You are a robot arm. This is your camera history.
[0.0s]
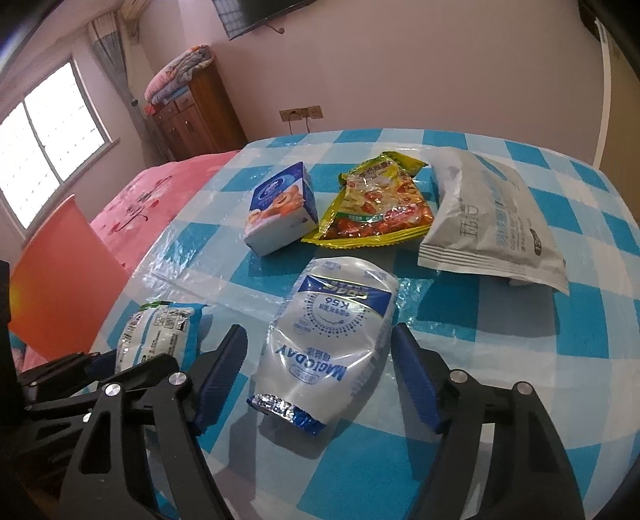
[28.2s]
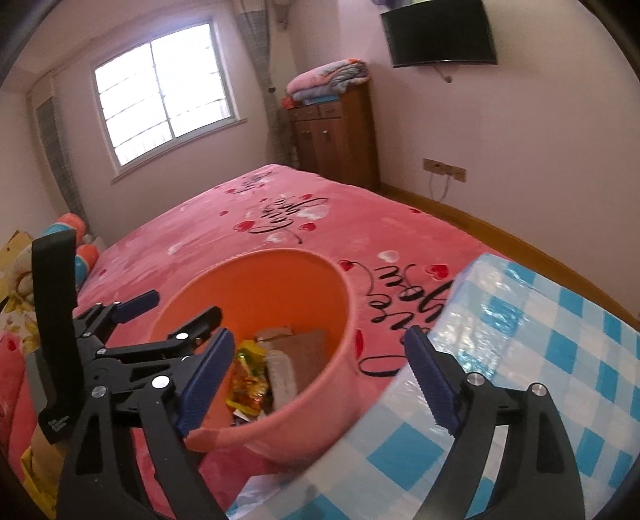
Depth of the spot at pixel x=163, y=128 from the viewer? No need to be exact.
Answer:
1867 mm
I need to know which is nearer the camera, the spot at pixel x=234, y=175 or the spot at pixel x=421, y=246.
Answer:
The spot at pixel x=421, y=246
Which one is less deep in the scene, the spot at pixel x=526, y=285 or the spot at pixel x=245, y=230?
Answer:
The spot at pixel x=526, y=285
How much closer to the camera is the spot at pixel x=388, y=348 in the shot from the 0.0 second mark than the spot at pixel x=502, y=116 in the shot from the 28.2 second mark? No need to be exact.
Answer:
737 mm
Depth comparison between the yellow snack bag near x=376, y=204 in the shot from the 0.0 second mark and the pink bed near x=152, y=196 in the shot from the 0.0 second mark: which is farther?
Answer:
The pink bed
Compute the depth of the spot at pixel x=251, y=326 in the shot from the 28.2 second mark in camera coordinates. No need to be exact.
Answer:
320 mm
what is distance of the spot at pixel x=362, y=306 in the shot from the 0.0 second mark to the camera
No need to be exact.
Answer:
115 mm
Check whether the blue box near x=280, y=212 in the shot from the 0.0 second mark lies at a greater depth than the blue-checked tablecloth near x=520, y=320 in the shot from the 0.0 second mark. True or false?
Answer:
True
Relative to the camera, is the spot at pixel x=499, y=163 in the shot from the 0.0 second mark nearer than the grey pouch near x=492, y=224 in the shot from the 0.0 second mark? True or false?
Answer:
False
